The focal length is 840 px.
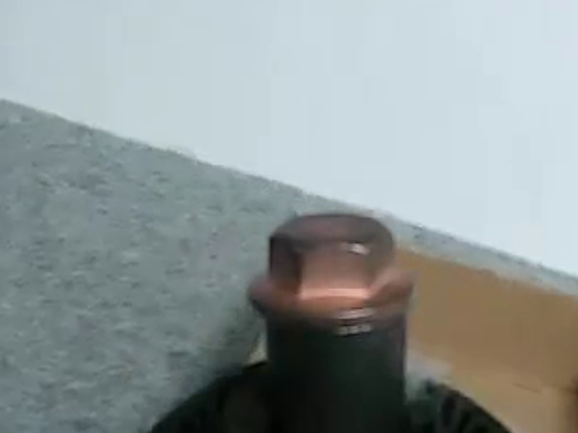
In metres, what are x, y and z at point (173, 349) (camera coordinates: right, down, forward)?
(-0.050, 0.058, 0.378)

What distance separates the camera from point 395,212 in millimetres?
536

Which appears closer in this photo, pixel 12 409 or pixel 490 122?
pixel 12 409

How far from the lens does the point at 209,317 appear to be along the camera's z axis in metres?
0.404

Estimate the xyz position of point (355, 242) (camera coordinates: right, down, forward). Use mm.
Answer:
(9, 4, 115)

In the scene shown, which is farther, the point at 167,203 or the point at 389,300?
the point at 167,203

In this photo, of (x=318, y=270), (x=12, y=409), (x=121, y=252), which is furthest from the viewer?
(x=121, y=252)

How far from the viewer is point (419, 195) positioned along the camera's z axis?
0.526 m

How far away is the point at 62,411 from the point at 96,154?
0.228 metres

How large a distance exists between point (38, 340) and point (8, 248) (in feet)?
0.234

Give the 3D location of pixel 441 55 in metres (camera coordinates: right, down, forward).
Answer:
(0.089, -0.095, 0.490)

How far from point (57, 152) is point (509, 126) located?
0.875ft

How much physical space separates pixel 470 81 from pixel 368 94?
6.1 cm

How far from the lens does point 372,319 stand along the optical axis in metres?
0.113

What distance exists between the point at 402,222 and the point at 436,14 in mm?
132

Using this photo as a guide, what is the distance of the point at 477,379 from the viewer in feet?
1.328

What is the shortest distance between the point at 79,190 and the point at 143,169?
5.1 centimetres

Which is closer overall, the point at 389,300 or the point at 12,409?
the point at 389,300

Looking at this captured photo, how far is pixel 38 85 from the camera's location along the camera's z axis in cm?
55.3

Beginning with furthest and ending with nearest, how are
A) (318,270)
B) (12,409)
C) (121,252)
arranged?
(121,252)
(12,409)
(318,270)

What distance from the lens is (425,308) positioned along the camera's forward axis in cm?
39.7

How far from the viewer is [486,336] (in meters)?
0.395

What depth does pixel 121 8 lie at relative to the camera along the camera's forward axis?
524mm
